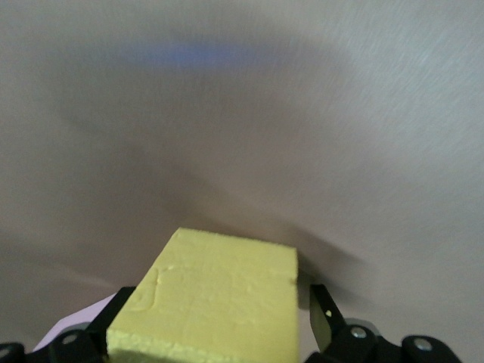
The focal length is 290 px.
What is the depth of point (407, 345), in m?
0.096
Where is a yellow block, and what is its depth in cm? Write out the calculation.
Location: (215, 299)
Edge pixels: (131, 295), (296, 295)
Size in the image = 296 - 131 = 165 px
Real size ≈ 5.8 cm
Depth = focal length · real size / size in the image = 290 · 5.8 / 165 = 10.2 cm
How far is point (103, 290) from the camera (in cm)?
16.4
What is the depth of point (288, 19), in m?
0.103
